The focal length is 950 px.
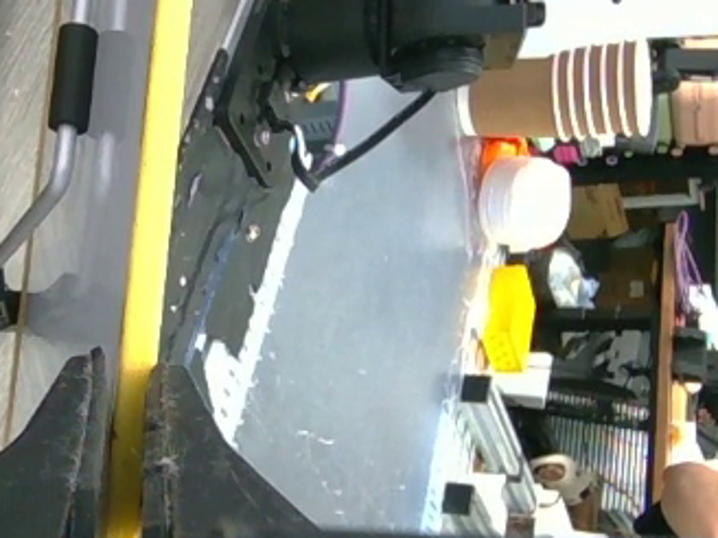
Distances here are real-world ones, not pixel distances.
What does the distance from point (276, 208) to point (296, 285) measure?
0.055m

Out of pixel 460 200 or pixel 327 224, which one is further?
pixel 460 200

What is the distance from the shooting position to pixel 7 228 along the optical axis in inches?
14.01

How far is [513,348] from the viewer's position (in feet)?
3.619

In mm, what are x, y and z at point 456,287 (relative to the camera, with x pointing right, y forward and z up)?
(88, 959, -18)

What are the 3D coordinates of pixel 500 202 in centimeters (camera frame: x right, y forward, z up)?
(13.9, 104.0, 7.0)

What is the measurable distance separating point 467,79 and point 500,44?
29 millimetres

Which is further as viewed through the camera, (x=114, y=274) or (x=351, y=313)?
(x=351, y=313)

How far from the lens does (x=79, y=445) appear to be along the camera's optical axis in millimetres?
98

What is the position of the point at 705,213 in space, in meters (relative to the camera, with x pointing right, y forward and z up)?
(1.163, 3.636, 0.195)

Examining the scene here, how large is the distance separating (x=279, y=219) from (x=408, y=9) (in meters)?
0.145

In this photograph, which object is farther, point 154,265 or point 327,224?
point 327,224

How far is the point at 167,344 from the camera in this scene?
1.527ft

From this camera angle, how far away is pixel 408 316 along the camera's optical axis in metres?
0.825

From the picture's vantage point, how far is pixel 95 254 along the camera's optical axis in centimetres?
17.4

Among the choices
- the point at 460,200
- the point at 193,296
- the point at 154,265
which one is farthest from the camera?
the point at 460,200

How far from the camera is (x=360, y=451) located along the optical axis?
717 millimetres

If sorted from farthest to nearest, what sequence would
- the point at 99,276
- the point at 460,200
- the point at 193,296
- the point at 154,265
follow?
the point at 460,200, the point at 193,296, the point at 99,276, the point at 154,265

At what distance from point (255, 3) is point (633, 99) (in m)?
0.461

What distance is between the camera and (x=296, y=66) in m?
0.576

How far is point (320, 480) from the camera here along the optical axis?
64.6 cm

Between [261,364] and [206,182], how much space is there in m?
0.121

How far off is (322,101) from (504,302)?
51.4 centimetres
